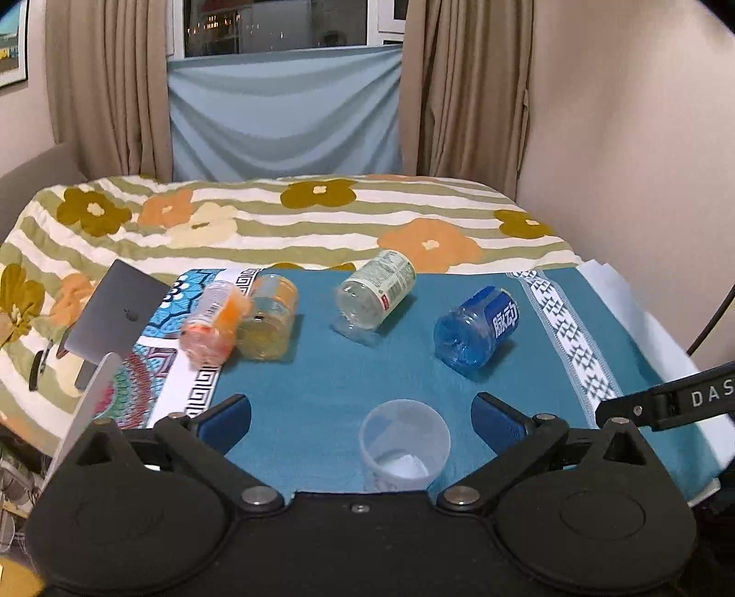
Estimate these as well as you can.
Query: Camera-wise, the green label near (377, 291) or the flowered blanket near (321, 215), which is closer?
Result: Looks like the green label.
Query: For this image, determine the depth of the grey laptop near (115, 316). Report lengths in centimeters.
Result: It's 56.7cm away.
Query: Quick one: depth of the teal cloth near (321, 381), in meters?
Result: Somewhere near 0.340m.
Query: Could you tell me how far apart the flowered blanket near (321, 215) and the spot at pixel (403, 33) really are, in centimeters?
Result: About 103.5cm, straight-line.
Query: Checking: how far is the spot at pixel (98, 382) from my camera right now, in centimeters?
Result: Somewhere near 28.0cm.
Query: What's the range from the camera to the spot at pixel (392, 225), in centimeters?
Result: 98.4cm.
